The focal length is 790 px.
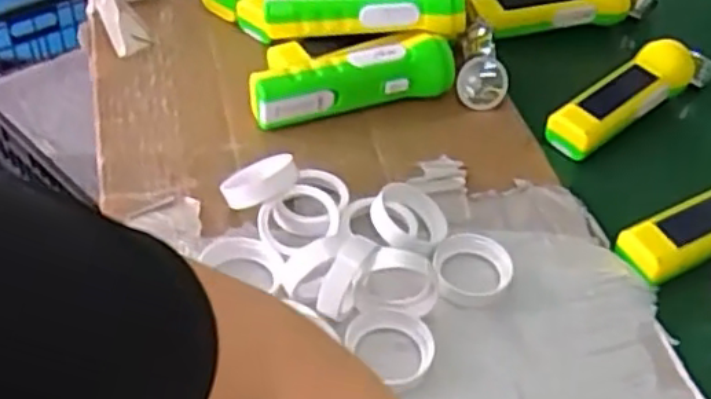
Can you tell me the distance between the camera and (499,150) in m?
0.609

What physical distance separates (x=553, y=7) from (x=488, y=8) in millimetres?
56

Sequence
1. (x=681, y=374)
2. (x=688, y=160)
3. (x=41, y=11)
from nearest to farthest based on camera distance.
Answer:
(x=681, y=374) < (x=688, y=160) < (x=41, y=11)

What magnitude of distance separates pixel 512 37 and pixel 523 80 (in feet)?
0.162

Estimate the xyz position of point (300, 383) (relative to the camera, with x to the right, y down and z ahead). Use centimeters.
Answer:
(-2.2, 7.3, 31.6)

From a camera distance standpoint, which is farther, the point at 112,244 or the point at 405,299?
the point at 405,299

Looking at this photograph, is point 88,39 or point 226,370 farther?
point 88,39

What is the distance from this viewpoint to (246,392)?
315 mm

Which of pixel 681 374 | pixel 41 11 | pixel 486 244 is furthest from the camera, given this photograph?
pixel 41 11

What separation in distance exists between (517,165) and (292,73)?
181mm

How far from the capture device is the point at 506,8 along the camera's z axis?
69.2 cm

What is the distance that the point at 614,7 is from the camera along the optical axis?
70.0cm

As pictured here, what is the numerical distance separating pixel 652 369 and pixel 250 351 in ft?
0.899

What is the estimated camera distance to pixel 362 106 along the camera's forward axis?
0.611m

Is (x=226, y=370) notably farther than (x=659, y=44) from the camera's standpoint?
No

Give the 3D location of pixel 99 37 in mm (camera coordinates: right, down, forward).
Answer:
(-192, -122, 619)

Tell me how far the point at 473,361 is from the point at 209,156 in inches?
9.40

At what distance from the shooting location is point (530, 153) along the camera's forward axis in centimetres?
60.4

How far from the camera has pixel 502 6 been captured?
2.276 feet

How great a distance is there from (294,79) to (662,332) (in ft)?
1.006

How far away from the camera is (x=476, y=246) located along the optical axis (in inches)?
20.70

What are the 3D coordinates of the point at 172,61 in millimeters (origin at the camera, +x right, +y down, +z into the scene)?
(-139, -106, 622)

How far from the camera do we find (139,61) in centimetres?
61.4
